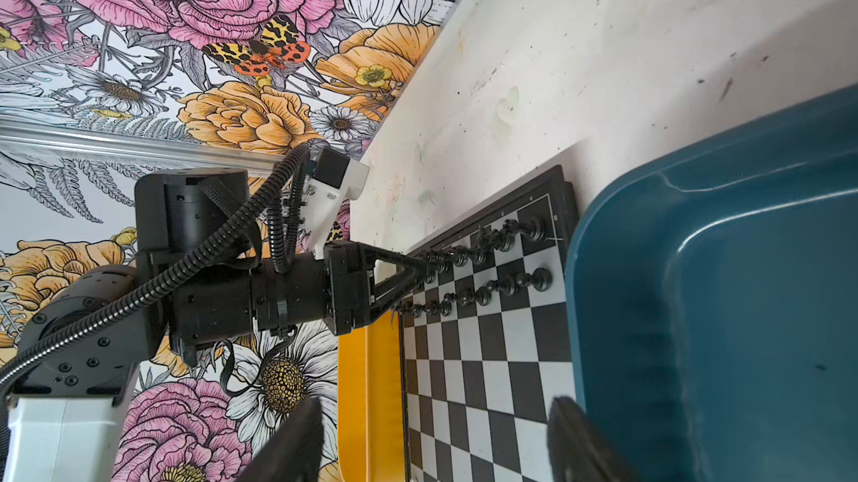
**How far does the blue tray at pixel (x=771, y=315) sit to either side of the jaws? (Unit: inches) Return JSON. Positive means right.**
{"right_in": 5.9}

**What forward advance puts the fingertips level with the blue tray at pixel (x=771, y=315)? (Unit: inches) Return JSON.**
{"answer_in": 2.4}

